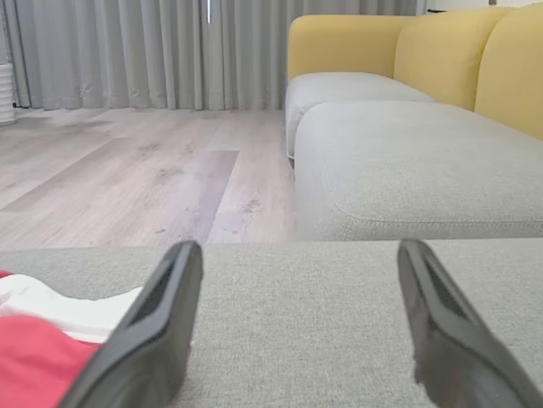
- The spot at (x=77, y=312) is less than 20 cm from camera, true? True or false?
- False
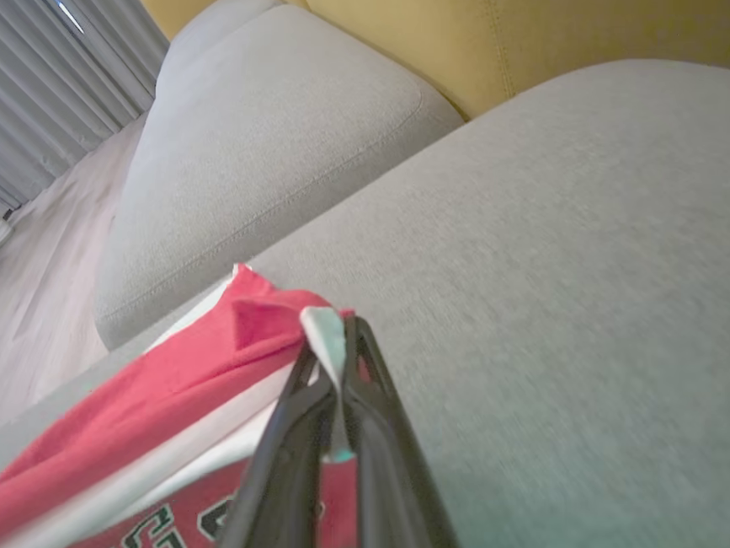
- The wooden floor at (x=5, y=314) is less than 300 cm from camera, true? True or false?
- True
